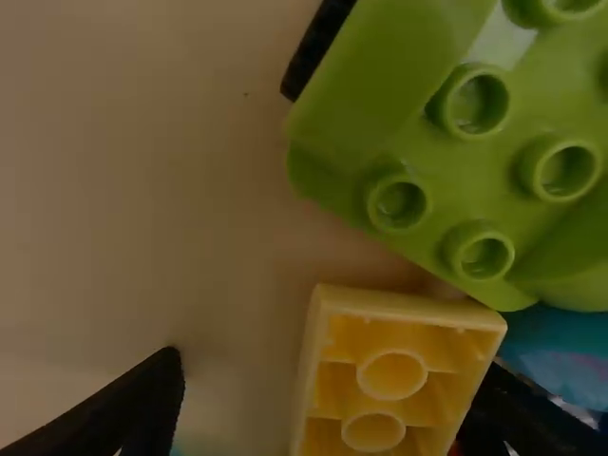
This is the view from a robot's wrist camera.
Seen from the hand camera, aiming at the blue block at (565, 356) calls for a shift up.
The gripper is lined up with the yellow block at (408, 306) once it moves 1.6 centimeters right and 3.4 centimeters up.
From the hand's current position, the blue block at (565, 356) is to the right.
